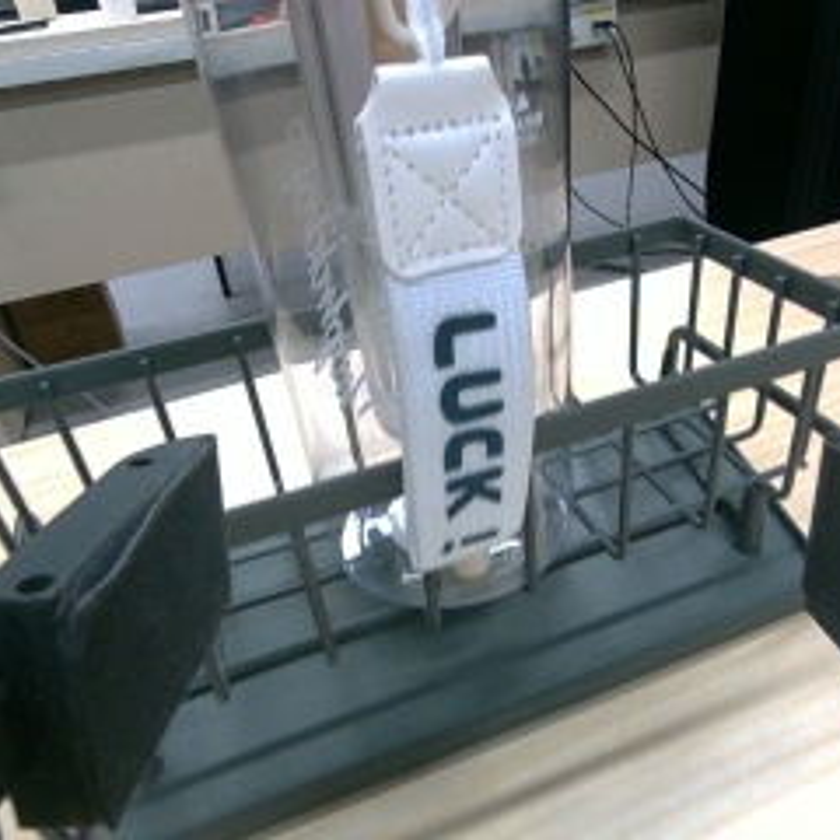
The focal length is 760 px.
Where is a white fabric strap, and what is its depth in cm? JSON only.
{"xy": [435, 127], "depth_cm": 11.7}
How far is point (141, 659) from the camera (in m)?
0.076
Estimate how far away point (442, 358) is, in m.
0.131
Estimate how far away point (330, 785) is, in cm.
20.4
